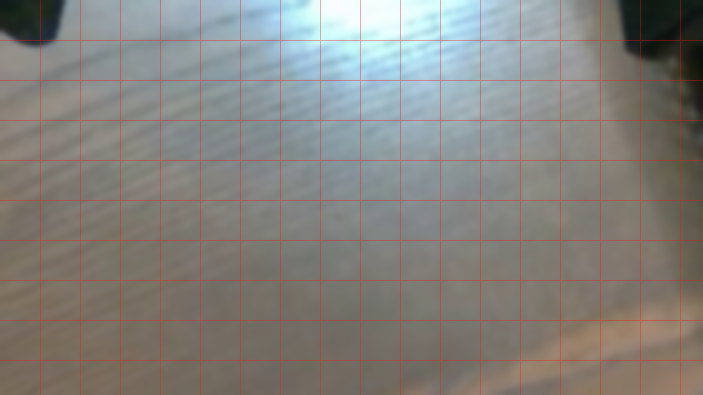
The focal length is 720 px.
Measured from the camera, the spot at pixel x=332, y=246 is 27.9 centimetres away.
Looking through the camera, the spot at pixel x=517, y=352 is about 28.1 centimetres away.
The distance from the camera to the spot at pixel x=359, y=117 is 28.9 centimetres.
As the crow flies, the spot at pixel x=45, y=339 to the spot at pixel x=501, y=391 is 17.6 centimetres.
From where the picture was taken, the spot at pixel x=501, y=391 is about 27.7 centimetres away.
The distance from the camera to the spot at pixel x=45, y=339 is 26.0 centimetres.
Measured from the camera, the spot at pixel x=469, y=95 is 29.7 centimetres away.
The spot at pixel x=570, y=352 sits 28.3 centimetres from the camera.
